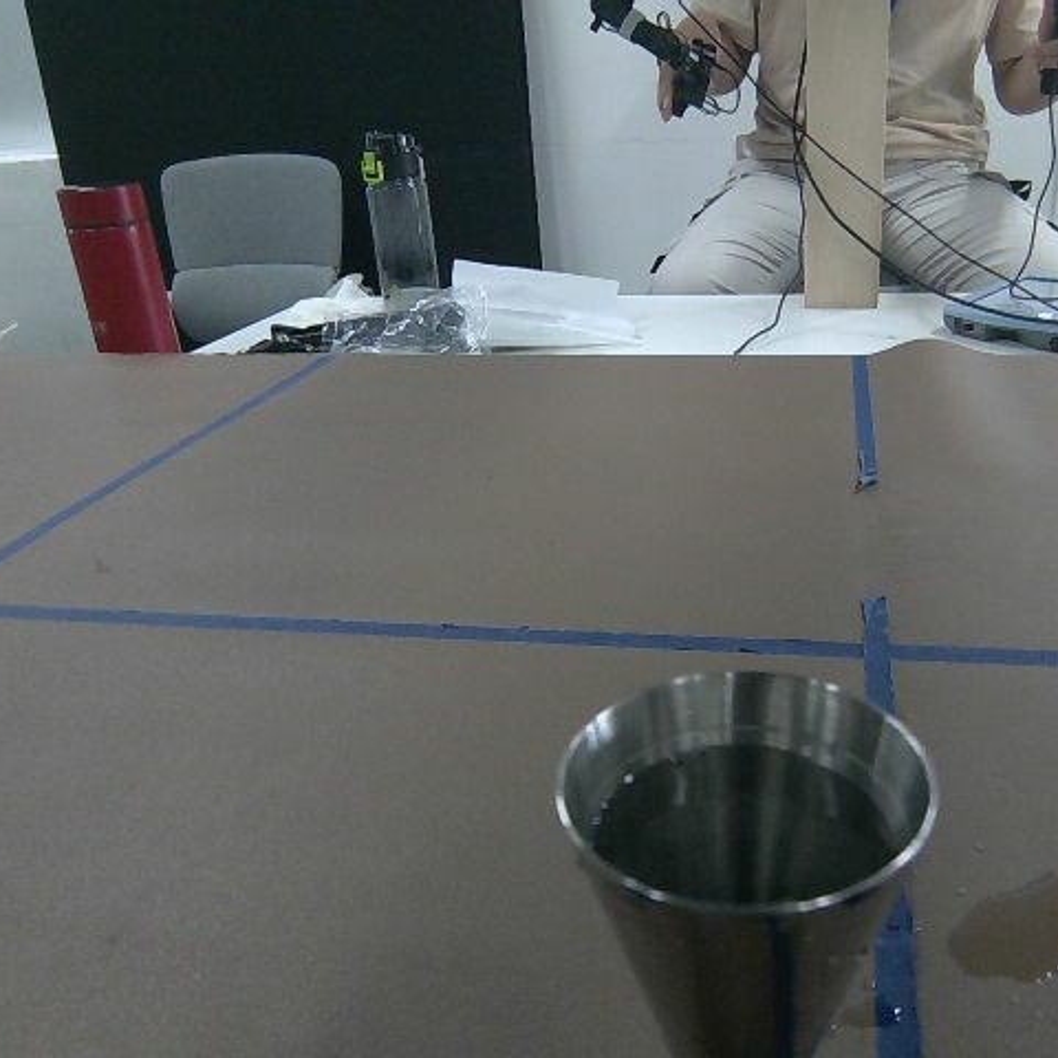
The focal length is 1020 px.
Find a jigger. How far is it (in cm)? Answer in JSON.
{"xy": [746, 814], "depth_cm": 14.9}
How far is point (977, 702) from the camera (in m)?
0.342
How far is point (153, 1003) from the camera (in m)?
0.243
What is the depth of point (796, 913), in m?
0.109
